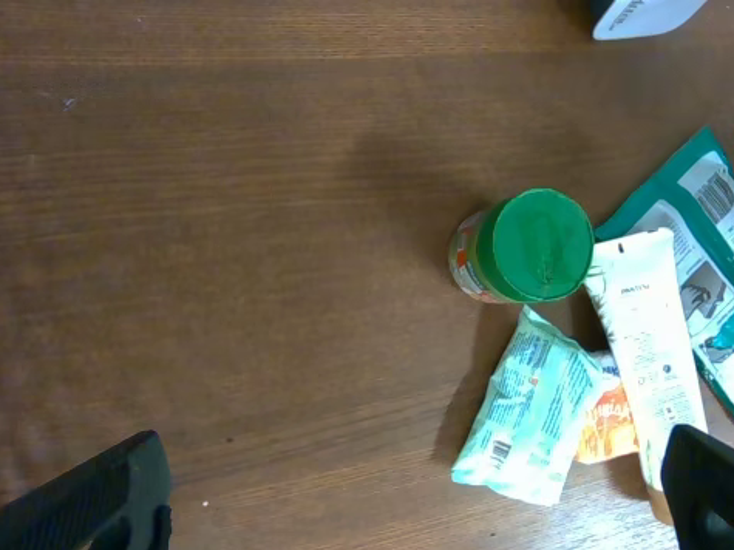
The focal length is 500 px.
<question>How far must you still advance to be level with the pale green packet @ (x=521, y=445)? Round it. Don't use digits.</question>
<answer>Eighteen centimetres</answer>
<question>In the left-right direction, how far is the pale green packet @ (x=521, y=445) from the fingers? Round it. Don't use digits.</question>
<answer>Right seven centimetres</answer>
